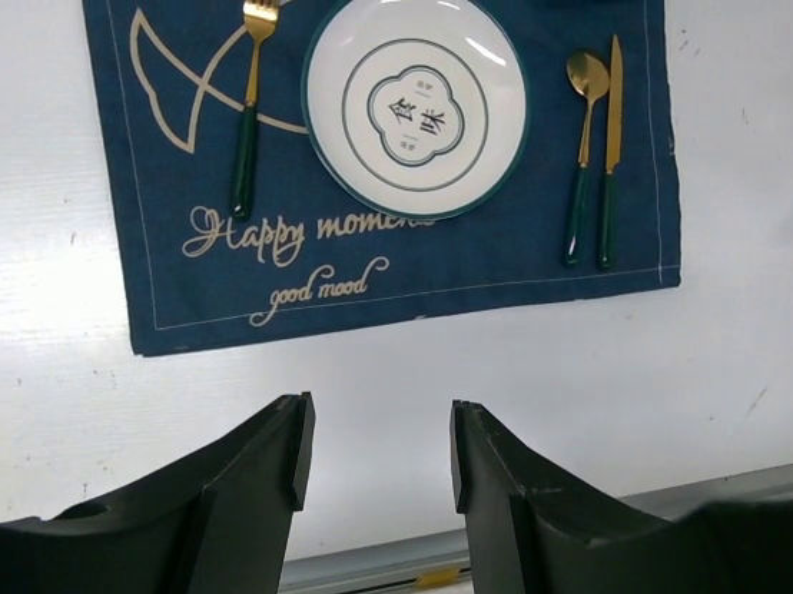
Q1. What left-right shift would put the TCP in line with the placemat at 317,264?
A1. Best guess: 61 mm to the left.

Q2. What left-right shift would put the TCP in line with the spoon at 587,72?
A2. Best guess: 159 mm to the right.

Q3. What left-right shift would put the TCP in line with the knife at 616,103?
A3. Best guess: 186 mm to the right.

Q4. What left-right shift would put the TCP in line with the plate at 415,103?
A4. Best guess: 15 mm to the right.

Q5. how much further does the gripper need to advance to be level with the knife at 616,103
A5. 383 mm forward.

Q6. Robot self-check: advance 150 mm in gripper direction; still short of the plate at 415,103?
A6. yep

